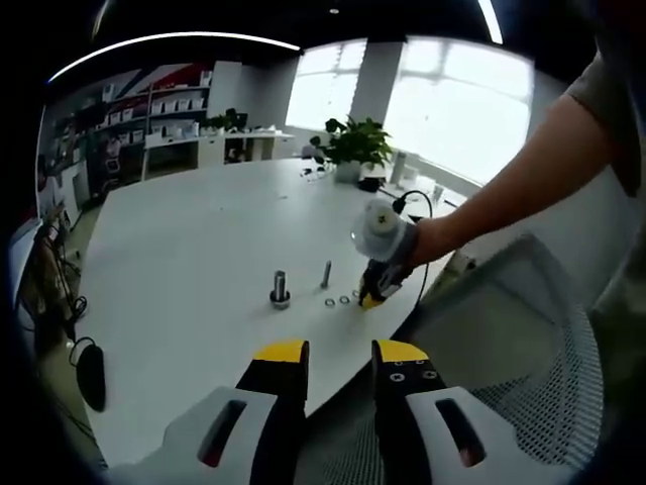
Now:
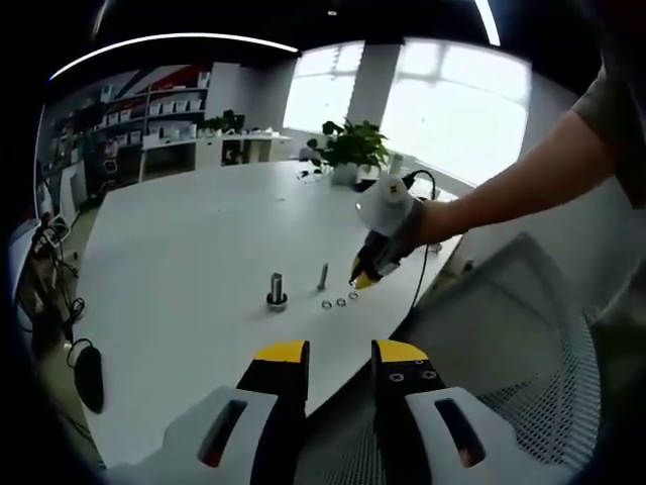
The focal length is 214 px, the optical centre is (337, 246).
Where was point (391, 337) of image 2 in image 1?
[392, 337]
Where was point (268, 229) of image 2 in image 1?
[271, 227]
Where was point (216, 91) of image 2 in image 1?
[218, 89]
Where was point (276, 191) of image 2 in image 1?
[278, 188]
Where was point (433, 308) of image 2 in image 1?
[436, 307]
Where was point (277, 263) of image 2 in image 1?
[279, 261]
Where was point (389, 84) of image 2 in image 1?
[391, 82]
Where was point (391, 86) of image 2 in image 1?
[394, 84]
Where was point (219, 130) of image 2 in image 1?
[222, 129]
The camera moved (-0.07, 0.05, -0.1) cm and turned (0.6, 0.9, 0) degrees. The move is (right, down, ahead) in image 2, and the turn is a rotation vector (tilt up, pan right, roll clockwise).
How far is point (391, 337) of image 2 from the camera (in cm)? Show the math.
In image 1: (392, 337)
Lens distortion: too large to triangulate
Depth ≈ 35.4 cm
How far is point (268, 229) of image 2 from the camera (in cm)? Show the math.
In image 1: (271, 227)
Lens distortion: small
With the camera's turn undone = (271, 227) rotated by (-0.6, -0.9, 0) degrees = (267, 229)
Disparity in x = 267 - 268 = -1 px, too small to triangulate
Depth ≈ 56.3 cm
